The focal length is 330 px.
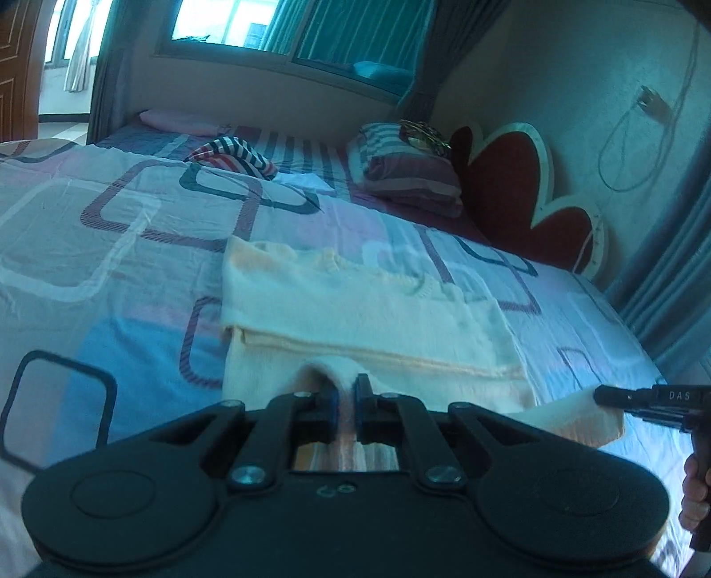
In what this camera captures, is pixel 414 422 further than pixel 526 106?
No

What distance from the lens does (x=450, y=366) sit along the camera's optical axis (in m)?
0.367

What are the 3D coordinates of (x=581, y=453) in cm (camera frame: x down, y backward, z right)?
(3.6, -5.8, 5.5)

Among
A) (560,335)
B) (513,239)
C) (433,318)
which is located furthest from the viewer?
(513,239)

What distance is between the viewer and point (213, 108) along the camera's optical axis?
1.621 m

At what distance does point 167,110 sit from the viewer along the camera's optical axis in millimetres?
1465

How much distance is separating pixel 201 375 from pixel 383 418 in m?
0.210

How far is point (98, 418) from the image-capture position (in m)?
0.187

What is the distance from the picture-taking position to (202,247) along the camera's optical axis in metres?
0.384

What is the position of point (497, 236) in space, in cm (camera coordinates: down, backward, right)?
(-31.3, -145.2, 71.3)

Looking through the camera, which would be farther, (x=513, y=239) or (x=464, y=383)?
(x=513, y=239)

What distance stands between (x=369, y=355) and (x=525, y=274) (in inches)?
21.56

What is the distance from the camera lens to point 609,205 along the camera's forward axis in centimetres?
91.3

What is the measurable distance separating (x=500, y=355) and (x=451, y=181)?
1264 mm

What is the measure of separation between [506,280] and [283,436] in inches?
25.81

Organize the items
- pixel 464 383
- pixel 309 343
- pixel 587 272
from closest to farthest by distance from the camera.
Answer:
pixel 309 343 → pixel 464 383 → pixel 587 272

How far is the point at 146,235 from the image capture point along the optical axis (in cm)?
36.0

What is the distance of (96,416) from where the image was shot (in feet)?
0.615

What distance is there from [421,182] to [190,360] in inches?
54.93

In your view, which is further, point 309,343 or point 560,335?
point 560,335

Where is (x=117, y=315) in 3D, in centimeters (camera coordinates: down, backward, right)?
(1.3, -26.1, -22.1)

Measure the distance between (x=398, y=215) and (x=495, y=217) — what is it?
517 millimetres

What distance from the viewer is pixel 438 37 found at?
57.62 inches
